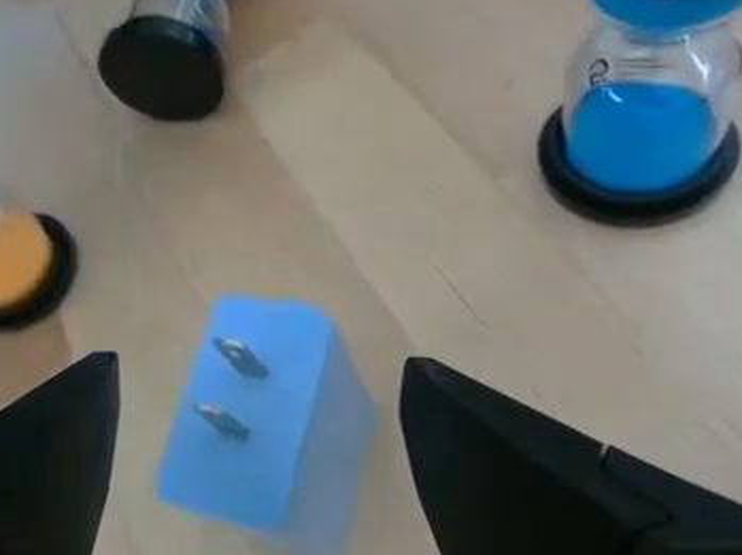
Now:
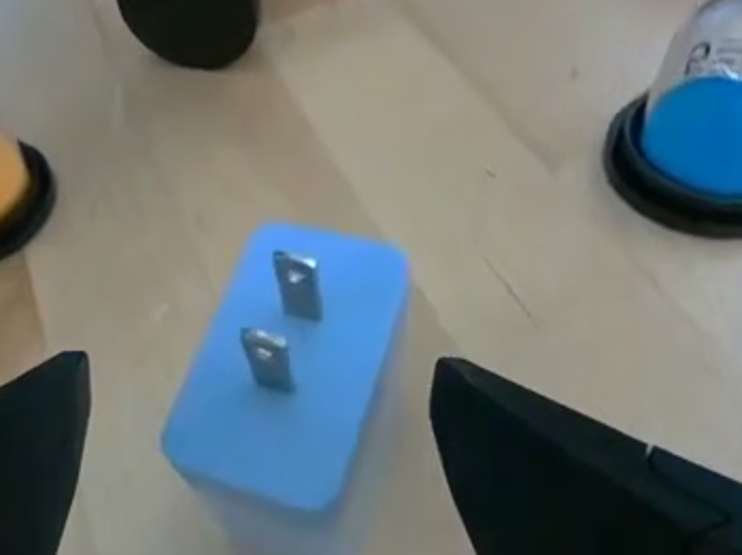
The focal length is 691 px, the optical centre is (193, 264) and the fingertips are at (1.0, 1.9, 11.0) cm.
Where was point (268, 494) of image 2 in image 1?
[233, 517]
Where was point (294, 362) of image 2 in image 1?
[245, 414]
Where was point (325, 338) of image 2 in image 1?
[269, 390]
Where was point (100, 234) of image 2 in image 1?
[117, 287]
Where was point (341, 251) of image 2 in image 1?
[271, 326]
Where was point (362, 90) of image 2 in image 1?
[325, 122]
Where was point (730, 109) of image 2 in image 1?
[636, 117]
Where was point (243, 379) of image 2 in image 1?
[208, 431]
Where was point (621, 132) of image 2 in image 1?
[547, 146]
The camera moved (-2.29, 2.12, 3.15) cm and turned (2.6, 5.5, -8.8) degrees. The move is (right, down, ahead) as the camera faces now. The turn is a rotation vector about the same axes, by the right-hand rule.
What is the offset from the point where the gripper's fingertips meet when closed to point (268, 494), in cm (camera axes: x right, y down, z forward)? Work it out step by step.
Match in image 1: (233, 517)
Lens distortion: small
Corrected for the turn = (233, 517) rotated by (-2.6, -5.5, 8.8) degrees = (125, 552)
Disparity in x = 125 - 268 = -143 px
Pixels from centre = 125 - 193 = -68 px
Depth = (focal length * move right - pixels from centre * move ahead) / disparity = (691 * (-2.29) - (-68) * 3.15) / (-143) = (-1582.39 - (-214.2)) / (-143) = -1368.19 / (-143) = 9.6 cm
Right of the camera = (x - centre x) * depth / focal length = (268 - 193) * 9.6 / 691 = 1.0 cm
Down from the camera = (y - centre y) * depth / focal length = (494 - 264) * 9.6 / 691 = 3.2 cm
From the fingertips = (right, down, depth) - fingertips = (1.0, 3.2, 9.6) - (1.0, 1.9, 11.0) = (0.0, 1.3, -1.4) cm
Would the fingertips close on that exact spot? yes
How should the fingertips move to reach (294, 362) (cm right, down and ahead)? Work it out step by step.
Match in image 1: (245, 414)
Lens distortion: small
Corrected for the turn = (245, 414) rotated by (-2.6, -5.5, 8.8) degrees = (153, 448)
Disparity in x = 153 - 294 = -141 px
Pixels from centre = 153 - 193 = -40 px
Depth = (focal length * move right - pixels from centre * move ahead) / disparity = (691 * (-2.29) - (-40) * 3.15) / (-141) = (-1582.39 - (-126)) / (-141) = -1456.39 / (-141) = 10.3 cm
Right of the camera = (x - centre x) * depth / focal length = (294 - 193) * 10.3 / 691 = 1.5 cm
Down from the camera = (y - centre y) * depth / focal length = (362 - 264) * 10.3 / 691 = 1.5 cm
From the fingertips = (right, down, depth) - fingertips = (1.5, 1.5, 10.3) - (1.0, 1.9, 11.0) = (0.5, -0.4, -0.7) cm
Would the fingertips close on that exact spot? yes
